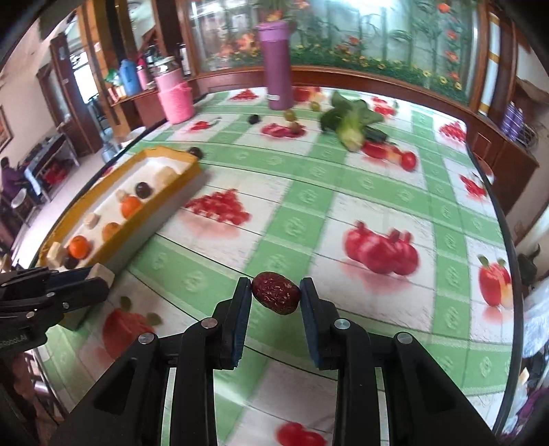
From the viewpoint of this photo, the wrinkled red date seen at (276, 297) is 11.6 centimetres away.
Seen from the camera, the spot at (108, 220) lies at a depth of 26.2 centimetres.
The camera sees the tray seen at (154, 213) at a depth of 22.3 centimetres.
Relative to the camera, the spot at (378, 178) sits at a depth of 26.5 centimetres.
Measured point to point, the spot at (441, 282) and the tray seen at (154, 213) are 33.1 centimetres apart.
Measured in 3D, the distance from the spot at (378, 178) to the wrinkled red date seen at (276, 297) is 23.6 centimetres.
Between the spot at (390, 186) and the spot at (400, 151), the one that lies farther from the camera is the spot at (400, 151).
